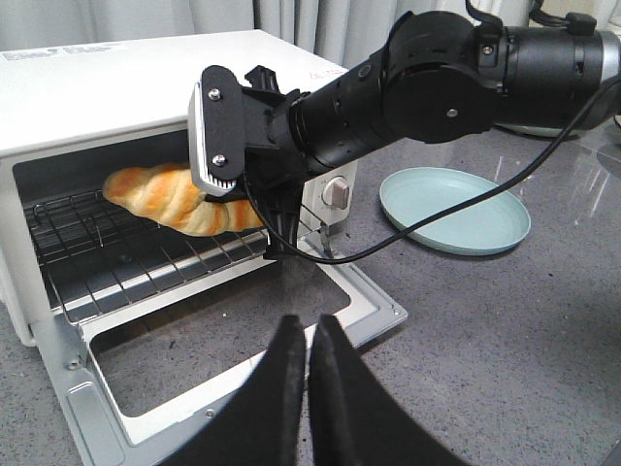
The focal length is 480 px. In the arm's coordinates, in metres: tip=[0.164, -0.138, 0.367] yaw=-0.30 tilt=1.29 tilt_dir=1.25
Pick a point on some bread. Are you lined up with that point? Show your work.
Bread: at (160, 193)
Where the gripper would land, going straight down: below the image
Gap right in the image ≈ -0.113 m
Gap up in the image ≈ 0.267 m
Image right, in the arm's axes = (cos(yaw), sin(yaw)) = (cos(-0.30), sin(-0.30)) = (0.955, -0.296)
Image up, in the arm's axes = (-sin(yaw), cos(yaw)) = (0.296, 0.955)
Move = gap right × image right + gap up × image up = -0.113 × (0.955, -0.296) + 0.267 × (0.296, 0.955) = (-0.029, 0.288) m
Target = tip + move = (0.164, -0.138) + (-0.029, 0.288) = (0.135, 0.150) m
Distance to move = √((-0.029)² + 0.288²) = 0.289 m
Lined up (within 0.02 m)? 0.289 ≥ 0.02, so no
